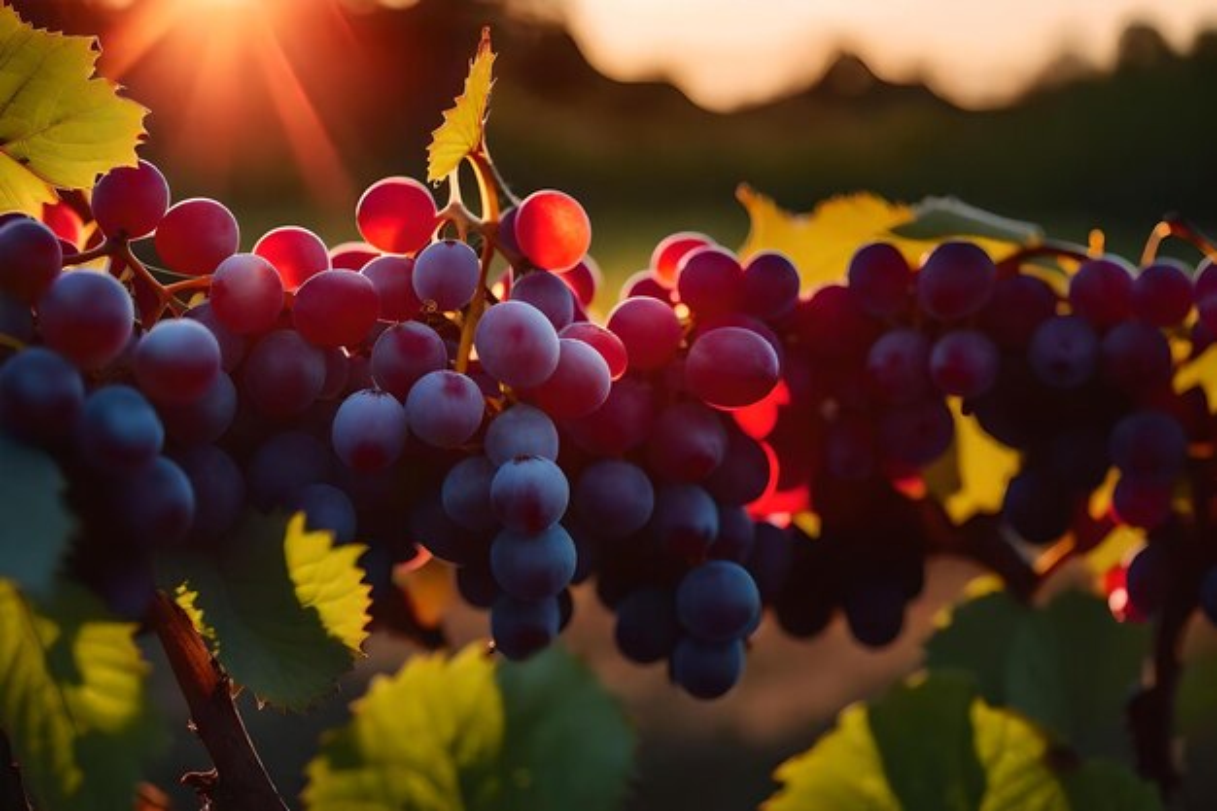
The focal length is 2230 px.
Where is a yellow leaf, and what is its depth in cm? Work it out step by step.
Location: (836, 232)
Edge pixels: (749, 228), (1017, 246)
Size in the image = sqrt((1017 - 749)^2 + (246 - 228)^2) = 269 px
True size: about 7.4 cm
Distance = focal length * true size / size in the image = 2230 * 7.4 / 269 = 61.3 cm
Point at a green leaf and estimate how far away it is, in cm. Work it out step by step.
Location: (1048, 664)
Edge pixels: (949, 625), (1128, 693)
Size in the image = sqrt((1128 - 949)^2 + (693 - 625)^2) = 191 px
True size: about 4.8 cm
Distance = focal length * true size / size in the image = 2230 * 4.8 / 191 = 56.0 cm
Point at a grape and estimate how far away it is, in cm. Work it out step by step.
Location: (86, 317)
Edge pixels: (61, 275), (111, 360)
Size in the image = sqrt((111 - 61)^2 + (360 - 275)^2) = 99 px
True size: about 1.8 cm
Distance = focal length * true size / size in the image = 2230 * 1.8 / 99 = 40.5 cm
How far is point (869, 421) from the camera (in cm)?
54.5
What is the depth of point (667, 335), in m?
0.487
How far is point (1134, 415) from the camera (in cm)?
53.8
